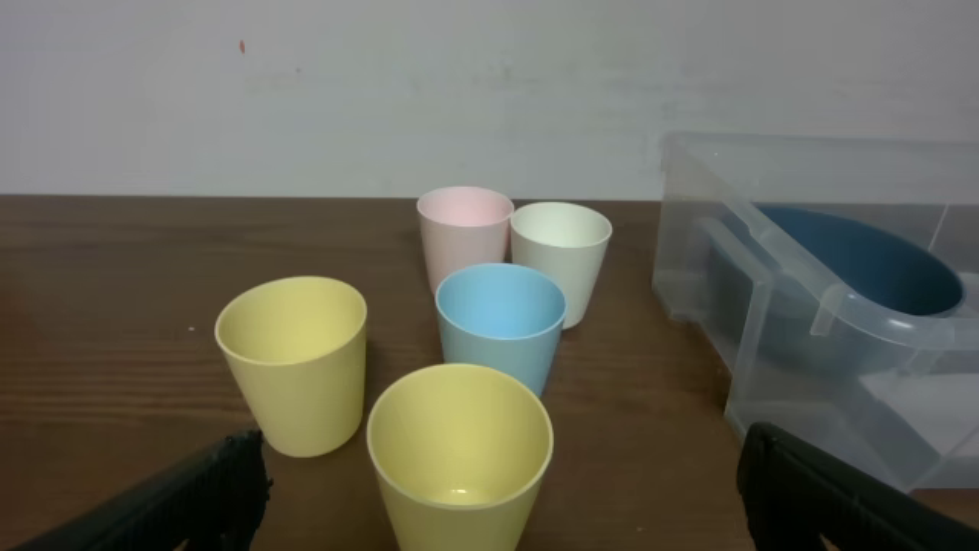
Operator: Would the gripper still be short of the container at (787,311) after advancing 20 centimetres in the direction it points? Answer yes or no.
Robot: No.
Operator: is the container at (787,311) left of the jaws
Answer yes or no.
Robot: No.
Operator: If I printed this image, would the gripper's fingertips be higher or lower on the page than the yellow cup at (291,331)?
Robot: Lower.
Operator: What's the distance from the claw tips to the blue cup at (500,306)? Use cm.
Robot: Around 22.8 centimetres.
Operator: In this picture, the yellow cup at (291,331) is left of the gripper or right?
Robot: Left.
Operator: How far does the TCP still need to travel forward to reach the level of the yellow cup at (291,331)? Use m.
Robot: Around 0.178 metres.
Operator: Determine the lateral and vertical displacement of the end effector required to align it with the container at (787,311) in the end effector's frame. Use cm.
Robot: 16.3 centimetres right, 6.6 centimetres down.
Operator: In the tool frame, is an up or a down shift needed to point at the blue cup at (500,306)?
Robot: Down.
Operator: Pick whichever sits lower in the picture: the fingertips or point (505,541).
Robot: Point (505,541).
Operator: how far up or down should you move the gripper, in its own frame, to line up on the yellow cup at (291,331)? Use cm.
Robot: 8.6 centimetres down.
